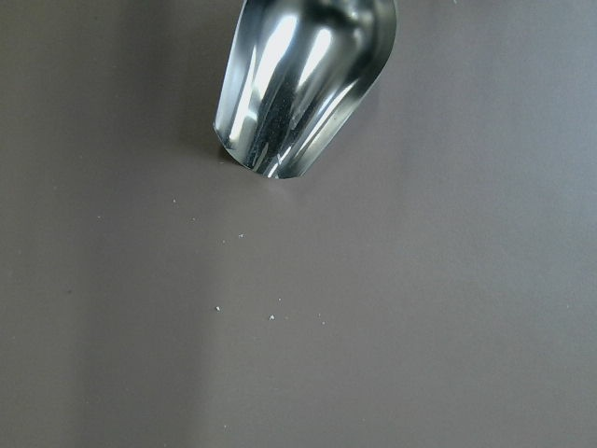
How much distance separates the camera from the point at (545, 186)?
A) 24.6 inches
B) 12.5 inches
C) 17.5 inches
B
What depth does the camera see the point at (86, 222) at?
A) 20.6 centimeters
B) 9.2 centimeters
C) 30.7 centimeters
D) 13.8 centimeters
C
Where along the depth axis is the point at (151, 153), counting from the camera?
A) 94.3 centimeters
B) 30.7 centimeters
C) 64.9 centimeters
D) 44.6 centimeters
B
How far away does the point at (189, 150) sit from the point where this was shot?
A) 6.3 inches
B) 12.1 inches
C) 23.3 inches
B
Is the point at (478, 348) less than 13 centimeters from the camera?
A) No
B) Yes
A
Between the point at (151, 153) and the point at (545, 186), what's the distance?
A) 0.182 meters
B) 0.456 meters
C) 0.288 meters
C
